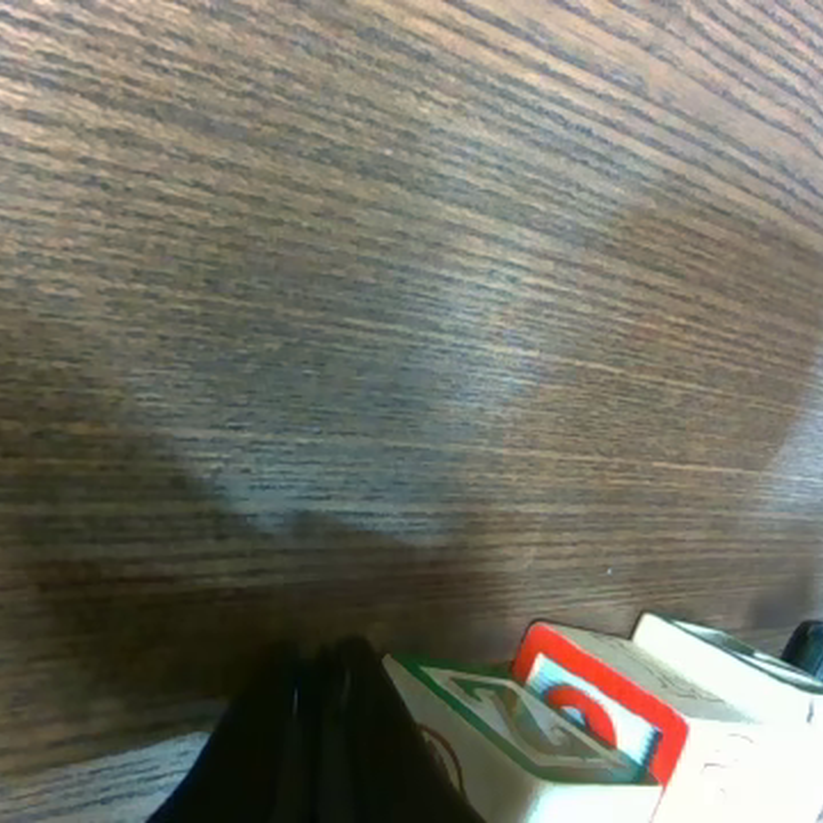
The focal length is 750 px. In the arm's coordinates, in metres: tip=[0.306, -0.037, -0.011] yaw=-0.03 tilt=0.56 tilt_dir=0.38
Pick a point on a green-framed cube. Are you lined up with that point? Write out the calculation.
Green-framed cube: at (506, 737)
Spot straight below the gripper: (296, 656)
Error right in the image ≈ 0.020 m
Error up in the image ≈ -0.006 m
Image right, in the arm's axes = (cos(yaw), sin(yaw)) = (cos(-0.03), sin(-0.03)) = (1.000, -0.030)
Image up, in the arm's axes = (-sin(yaw), cos(yaw)) = (0.030, 1.000)
Move = error right × image right + error up × image up = 0.020 × (1.000, -0.030) + (-0.006) × (0.030, 1.000) = (0.020, -0.007) m
New position = tip + move = (0.306, -0.037) + (0.020, -0.007) = (0.326, -0.044) m
Distance to move = √(0.020² + (-0.007)²) = 0.021 m
Lined up (within 0.02 m)? 0.021 ≥ 0.02, so no
